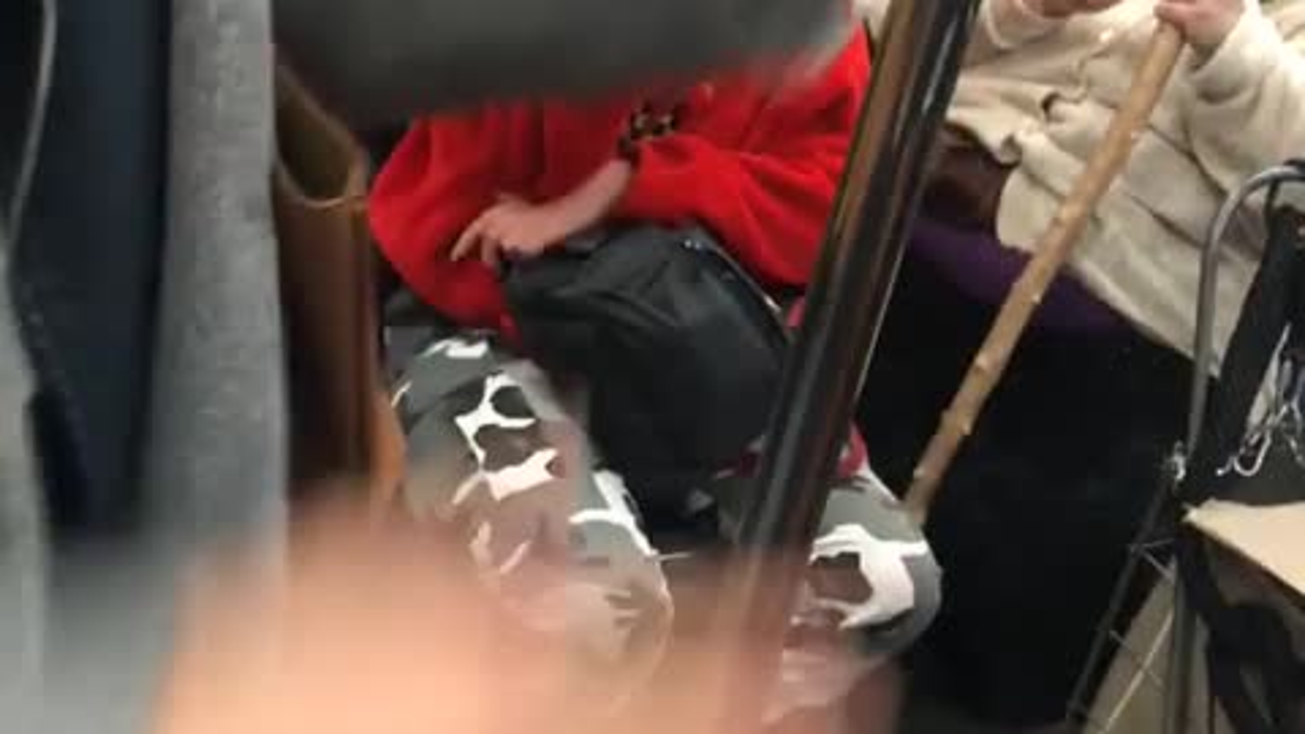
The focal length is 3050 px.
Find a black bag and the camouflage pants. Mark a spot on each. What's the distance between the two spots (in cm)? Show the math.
Black bag: pixel (656, 346), depth ≈ 287.3 cm
Camouflage pants: pixel (599, 531), depth ≈ 288.8 cm
Difference in the image plane ≈ 18.3 cm
Depth difference = 288.8 - 287.3 = 1.5 cm
Straight-line distance = √(difference in the image plane² + depth difference²) = √(18.3² + 1.5²) = 18.4 cm
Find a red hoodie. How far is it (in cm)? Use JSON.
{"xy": [675, 178], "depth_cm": 295.5}
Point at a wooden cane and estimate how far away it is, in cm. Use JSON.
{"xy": [1042, 270], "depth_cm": 319.2}
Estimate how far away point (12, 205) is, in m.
1.740
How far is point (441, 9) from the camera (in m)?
1.739
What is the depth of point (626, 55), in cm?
177.1
